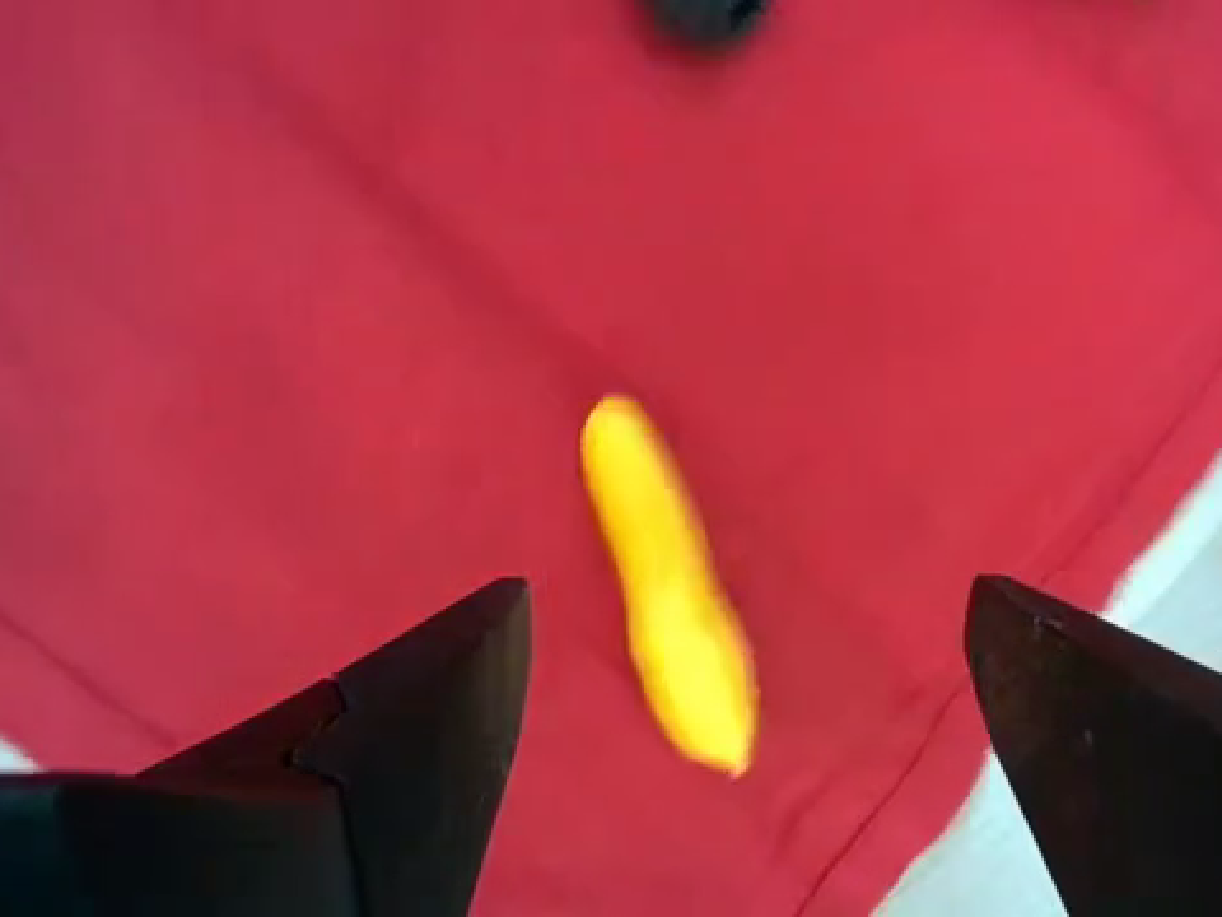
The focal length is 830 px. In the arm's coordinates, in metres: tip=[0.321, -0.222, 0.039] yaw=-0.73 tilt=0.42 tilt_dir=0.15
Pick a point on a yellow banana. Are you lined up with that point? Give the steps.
Yellow banana: at (686, 640)
Spot straight below the gripper: (665, 577)
Offset right in the picture: about 0.003 m
Offset up in the picture: about -0.011 m
Picture right, in the arm's axes = (cos(yaw), sin(yaw)) = (cos(-0.73), sin(-0.73)) = (0.745, -0.667)
Picture up, in the arm's axes = (-sin(yaw), cos(yaw)) = (0.667, 0.745)
Move = offset right * picture right + offset up * picture up = 0.003 * (0.745, -0.667) + (-0.011) * (0.667, 0.745) = (-0.005, -0.010) m
Target = tip + move = (0.321, -0.222) + (-0.005, -0.010) = (0.316, -0.232) m
Distance to move = sqrt((-0.005)^2 + (-0.010)^2) = 0.011 m
Lined up (within 0.02 m)? 0.011 < 0.02, so yes
